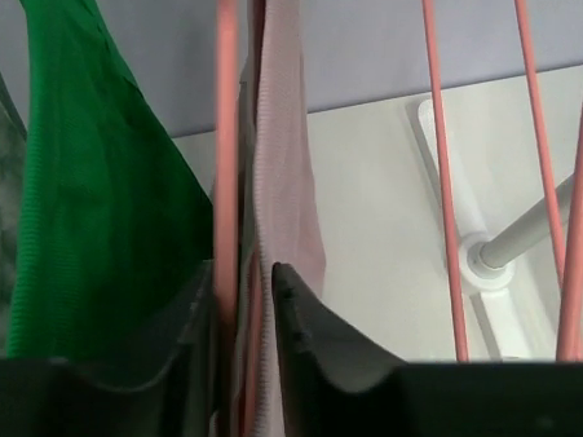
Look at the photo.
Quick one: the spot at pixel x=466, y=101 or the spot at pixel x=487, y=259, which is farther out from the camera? the spot at pixel x=466, y=101
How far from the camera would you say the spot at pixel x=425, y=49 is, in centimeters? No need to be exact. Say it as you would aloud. fifty-one centimetres
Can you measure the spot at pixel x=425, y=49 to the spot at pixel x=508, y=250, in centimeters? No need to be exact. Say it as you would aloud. twenty-two centimetres
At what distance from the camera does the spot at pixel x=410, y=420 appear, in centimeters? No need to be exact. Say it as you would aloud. four centimetres
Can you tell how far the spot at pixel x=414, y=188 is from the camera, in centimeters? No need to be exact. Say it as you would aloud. fifty-four centimetres
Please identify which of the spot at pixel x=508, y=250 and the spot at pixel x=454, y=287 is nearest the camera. the spot at pixel x=508, y=250
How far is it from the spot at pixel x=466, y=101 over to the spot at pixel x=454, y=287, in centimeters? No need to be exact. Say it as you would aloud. twenty-two centimetres
